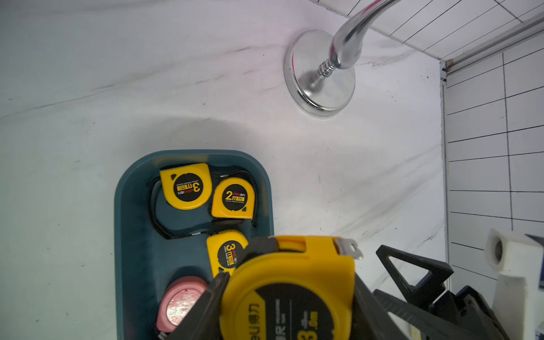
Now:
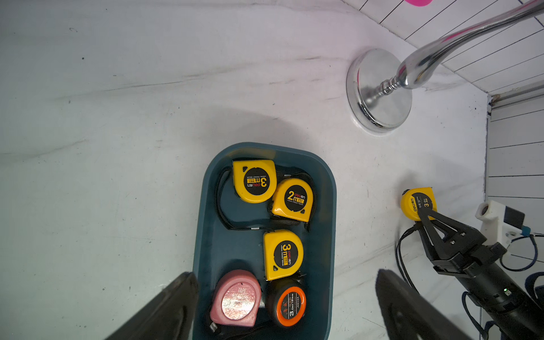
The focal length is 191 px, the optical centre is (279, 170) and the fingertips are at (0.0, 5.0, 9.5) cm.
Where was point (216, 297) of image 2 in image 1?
[160, 308]
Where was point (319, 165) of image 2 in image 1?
[250, 162]
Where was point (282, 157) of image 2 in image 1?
[215, 158]
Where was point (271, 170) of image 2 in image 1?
[204, 174]
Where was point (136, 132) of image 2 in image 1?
[47, 156]
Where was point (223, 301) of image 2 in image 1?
[167, 310]
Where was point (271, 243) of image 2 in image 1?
[214, 245]
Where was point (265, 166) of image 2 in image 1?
[196, 170]
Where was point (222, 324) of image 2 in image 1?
[170, 332]
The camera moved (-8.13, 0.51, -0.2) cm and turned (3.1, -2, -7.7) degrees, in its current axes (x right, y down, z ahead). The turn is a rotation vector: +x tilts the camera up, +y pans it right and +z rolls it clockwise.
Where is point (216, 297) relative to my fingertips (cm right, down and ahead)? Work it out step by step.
In image 1: (160, 308)
Lens distortion: small
Without the rotation = (160, 308) rotated by (-3.1, 2, 7.7) degrees = (146, 304)
Parallax in x = 146 - 216 = -70 px
Pixels from centre = 146 - 279 = -133 px
Depth = (focal length * move right - pixels from centre * move ahead) / parallax = (191 * (-8.13) - (-133) * (-0.2)) / (-70) = (-1552.83 - 26.6) / (-70) = -1579.43 / (-70) = 22.6 cm
Right of the camera ≈ -7.5 cm
Down from the camera ≈ 14.1 cm
Offset = (right, down, depth) - fingertips = (-7.5, 14.1, 22.6) - (0.0, 5.0, 9.5) = (-7.5, 9.1, 13.1) cm
Is that point where the fingertips would close? no
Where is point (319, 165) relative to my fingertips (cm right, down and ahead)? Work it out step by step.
In image 1: (250, 162)
Lens distortion: small
Without the rotation = (250, 162) rotated by (-3.1, 2, 7.7) degrees = (257, 169)
Parallax in x = 257 - 319 = -62 px
Pixels from centre = 257 - 279 = -22 px
Depth = (focal length * move right - pixels from centre * move ahead) / parallax = (191 * (-8.13) - (-22) * (-0.2)) / (-62) = (-1552.83 - 4.4) / (-62) = -1557.23 / (-62) = 25.1 cm
Right of the camera = (x - centre x) * depth / focal length = (319 - 279) * 25.1 / 191 = 5.3 cm
Down from the camera = (y - centre y) * depth / focal length = (165 - 170) * 25.1 / 191 = -0.7 cm
Offset = (right, down, depth) - fingertips = (5.3, -0.7, 25.1) - (0.0, 5.0, 9.5) = (5.3, -5.7, 15.6) cm
Is that point where the fingertips would close? no
